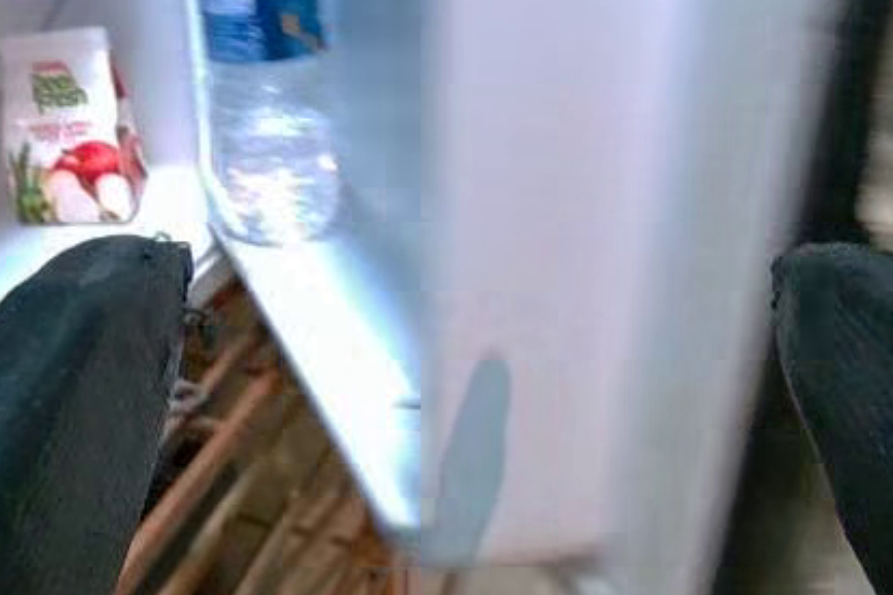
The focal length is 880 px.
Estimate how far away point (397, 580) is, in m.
0.885
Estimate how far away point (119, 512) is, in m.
0.080
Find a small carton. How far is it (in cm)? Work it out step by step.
Location: (65, 123)
Edge pixels: (61, 31), (81, 222)
Span in the image = sqrt((81 - 61)^2 + (222 - 31)^2) = 192 px
Physical span ≈ 11.9 cm
Distance from the camera = focal length * physical span / span in the image = 880 * 11.9 / 192 = 54.5 cm
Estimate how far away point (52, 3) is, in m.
0.586
